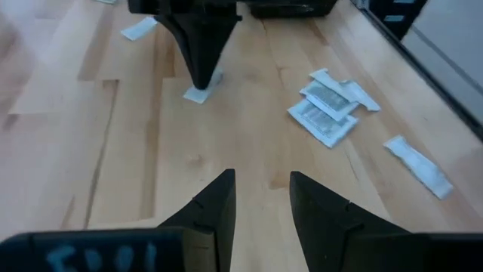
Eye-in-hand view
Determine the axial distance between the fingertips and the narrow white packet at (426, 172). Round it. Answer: 0.10 metres
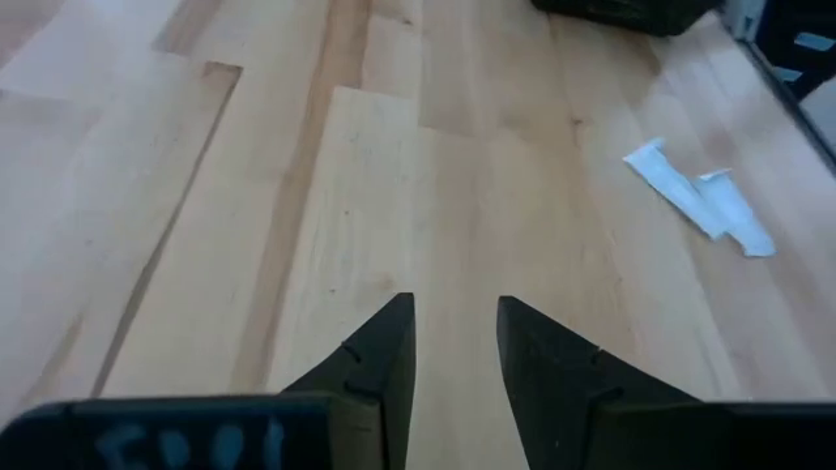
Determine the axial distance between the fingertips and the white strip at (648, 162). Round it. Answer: 0.13 metres
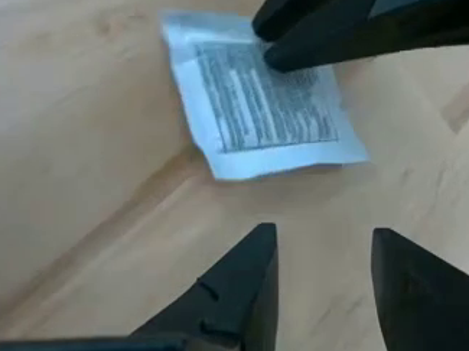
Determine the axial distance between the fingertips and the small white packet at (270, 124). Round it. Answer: 0.04 metres
